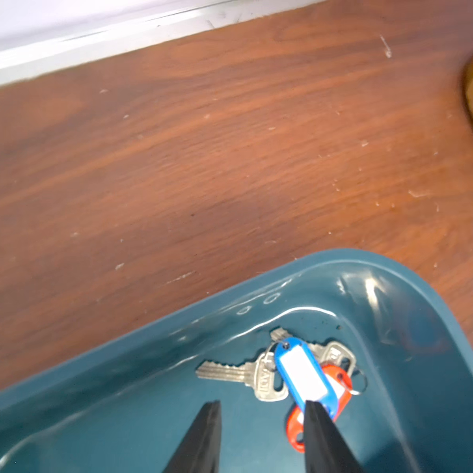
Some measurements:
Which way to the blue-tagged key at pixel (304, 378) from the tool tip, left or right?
I'm going with right.

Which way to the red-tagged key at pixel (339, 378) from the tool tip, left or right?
I'm going with right.

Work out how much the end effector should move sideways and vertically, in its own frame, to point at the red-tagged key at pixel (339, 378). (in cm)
Go 4.7 centimeters right and 3.9 centimeters down.

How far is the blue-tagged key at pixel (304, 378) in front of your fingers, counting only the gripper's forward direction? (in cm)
4.0 centimeters ahead.

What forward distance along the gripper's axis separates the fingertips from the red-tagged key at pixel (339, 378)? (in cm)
4.4 centimeters or so.

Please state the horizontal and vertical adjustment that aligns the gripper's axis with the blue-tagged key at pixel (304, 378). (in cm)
Move 2.6 centimeters right and 3.5 centimeters down.

